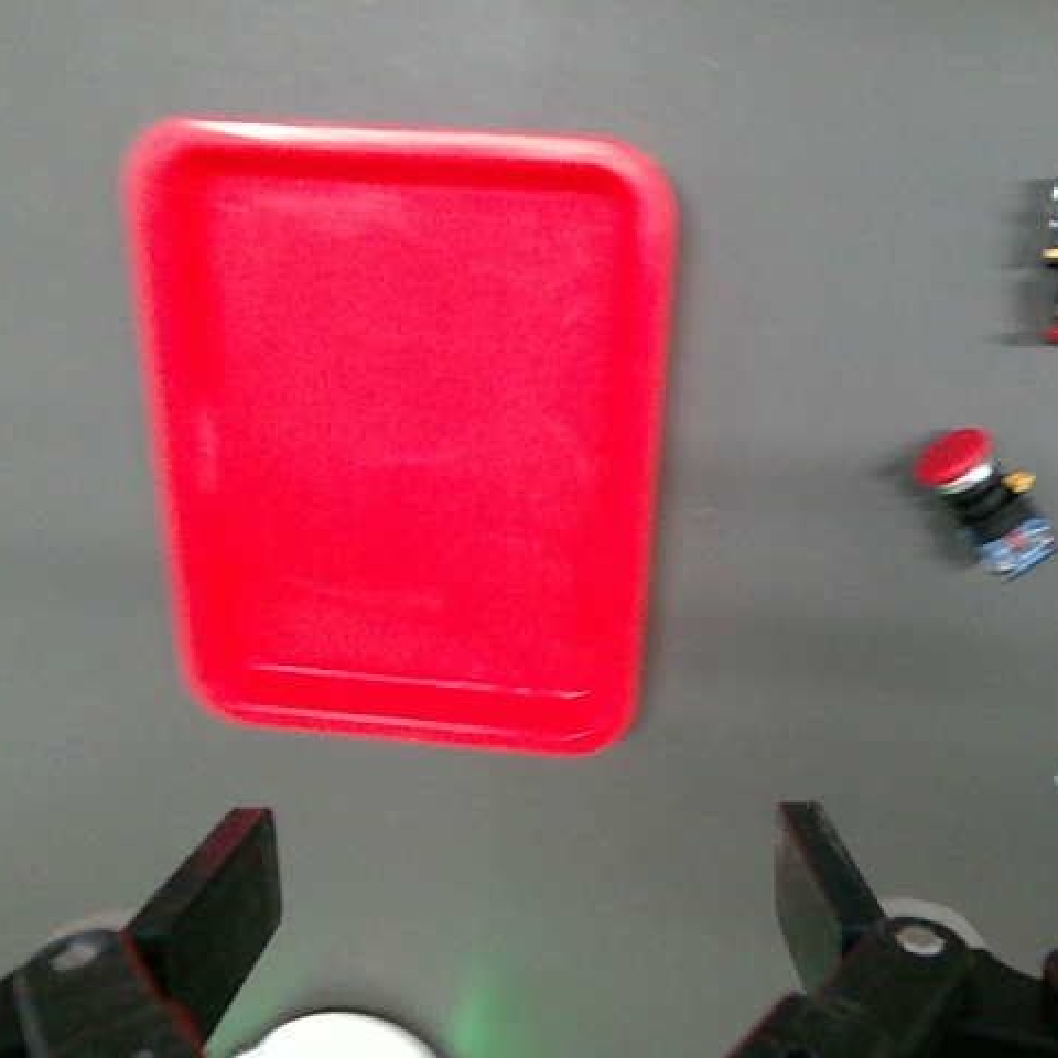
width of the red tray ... 27cm
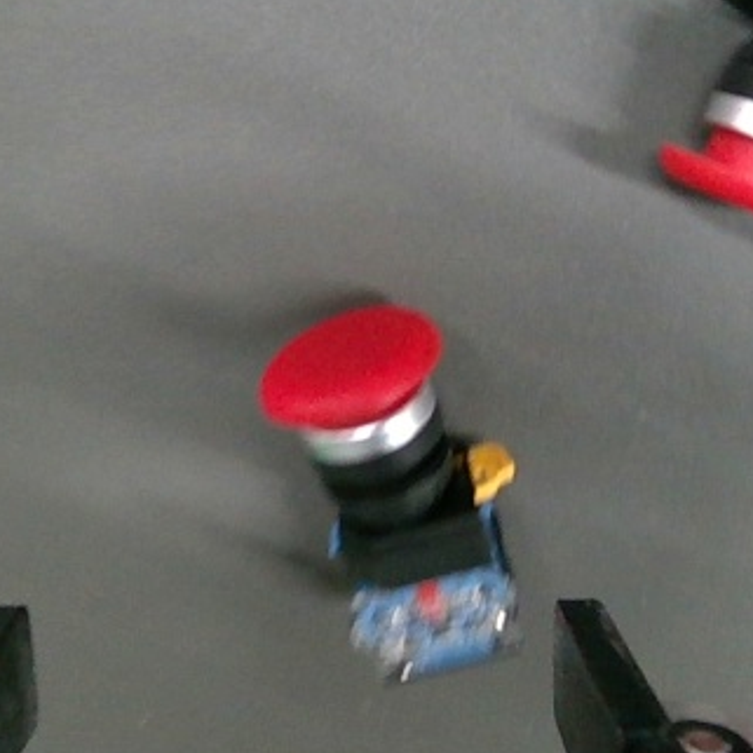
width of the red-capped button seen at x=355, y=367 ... 4cm
